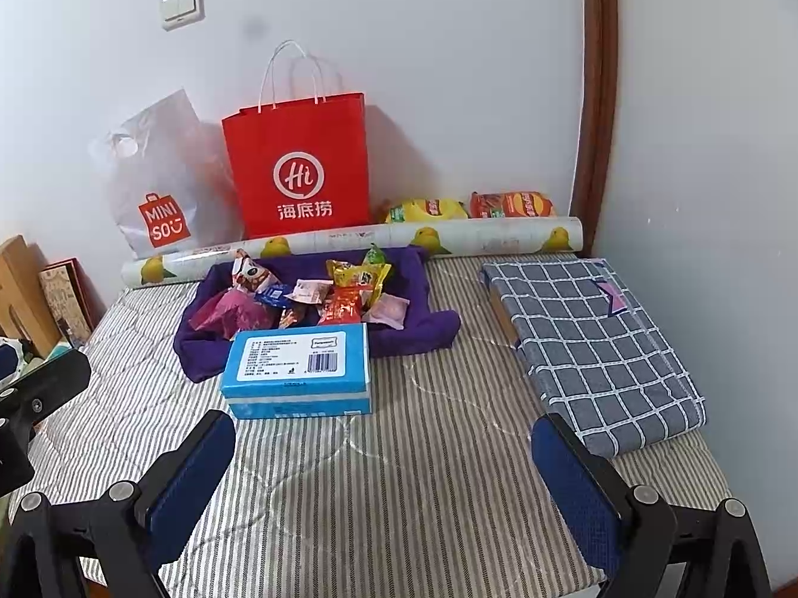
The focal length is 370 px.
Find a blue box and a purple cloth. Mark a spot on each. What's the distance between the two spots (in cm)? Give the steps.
Blue box: pixel (292, 372), depth ≈ 35.8 cm
Purple cloth: pixel (202, 353), depth ≈ 42.3 cm
Difference in the image plane ≈ 13.7 cm
Depth difference = 42.3 − 35.8 = 6.5 cm
Distance = √(difference in the image plane² + depth difference²) = √(13.7² + 6.5²) = 15.2 cm
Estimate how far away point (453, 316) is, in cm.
43.6
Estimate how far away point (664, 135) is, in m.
0.44
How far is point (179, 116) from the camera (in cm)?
46.9
